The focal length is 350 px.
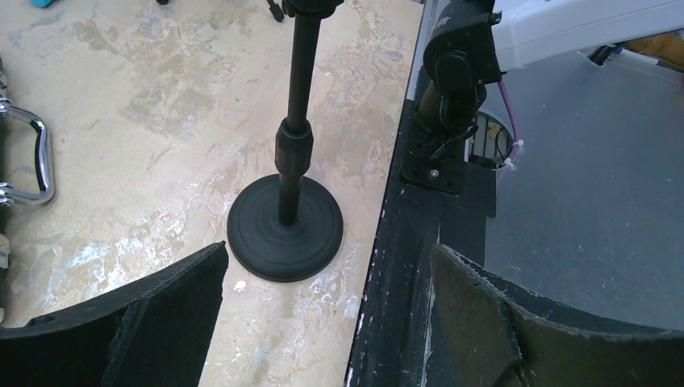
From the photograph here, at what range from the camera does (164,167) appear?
0.346 m

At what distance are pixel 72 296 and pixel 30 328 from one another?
268mm

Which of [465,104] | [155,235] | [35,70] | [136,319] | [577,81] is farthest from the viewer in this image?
[577,81]

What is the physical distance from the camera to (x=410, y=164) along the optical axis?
0.389 meters

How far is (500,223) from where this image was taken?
0.377 metres

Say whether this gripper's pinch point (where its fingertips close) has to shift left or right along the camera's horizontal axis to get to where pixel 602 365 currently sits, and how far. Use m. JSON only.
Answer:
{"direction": "right", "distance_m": 0.046}

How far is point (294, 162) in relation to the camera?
225 mm

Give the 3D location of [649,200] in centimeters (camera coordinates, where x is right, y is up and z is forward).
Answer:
(38.3, -0.5, 43.4)

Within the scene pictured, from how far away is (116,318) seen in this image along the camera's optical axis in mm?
77

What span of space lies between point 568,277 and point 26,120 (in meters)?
0.560

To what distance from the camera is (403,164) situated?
388mm

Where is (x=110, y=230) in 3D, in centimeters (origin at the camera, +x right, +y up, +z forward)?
(-21.1, -3.0, 30.6)

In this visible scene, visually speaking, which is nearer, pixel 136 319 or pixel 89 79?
pixel 136 319

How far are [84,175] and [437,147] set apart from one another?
14.27 inches

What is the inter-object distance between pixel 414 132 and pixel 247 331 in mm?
278

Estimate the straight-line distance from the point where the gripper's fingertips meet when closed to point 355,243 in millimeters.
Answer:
197

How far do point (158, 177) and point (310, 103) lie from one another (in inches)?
7.45

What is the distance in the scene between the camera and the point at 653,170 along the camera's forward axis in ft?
1.516

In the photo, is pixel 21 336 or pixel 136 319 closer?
pixel 21 336

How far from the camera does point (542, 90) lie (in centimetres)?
50.7

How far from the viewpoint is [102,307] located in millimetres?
82

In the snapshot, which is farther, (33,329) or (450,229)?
(450,229)

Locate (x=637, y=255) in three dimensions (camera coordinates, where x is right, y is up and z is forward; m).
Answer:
(0.328, -0.067, 0.388)

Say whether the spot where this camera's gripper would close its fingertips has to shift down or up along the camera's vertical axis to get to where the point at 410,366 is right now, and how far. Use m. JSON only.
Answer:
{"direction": "down", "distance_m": 0.120}

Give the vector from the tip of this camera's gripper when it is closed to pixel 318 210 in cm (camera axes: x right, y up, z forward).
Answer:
(-2.0, 1.0, 18.7)

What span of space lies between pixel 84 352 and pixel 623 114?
662mm

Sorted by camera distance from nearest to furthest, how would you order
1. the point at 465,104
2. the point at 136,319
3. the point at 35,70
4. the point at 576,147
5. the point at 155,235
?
the point at 136,319 → the point at 155,235 → the point at 465,104 → the point at 35,70 → the point at 576,147
